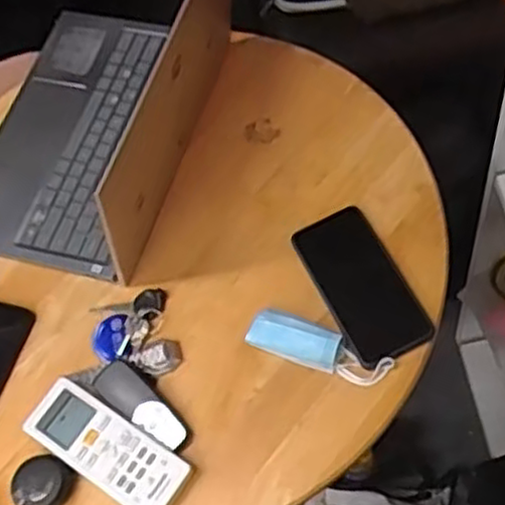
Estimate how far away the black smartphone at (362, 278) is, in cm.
74.2
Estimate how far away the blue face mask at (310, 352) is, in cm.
70.7
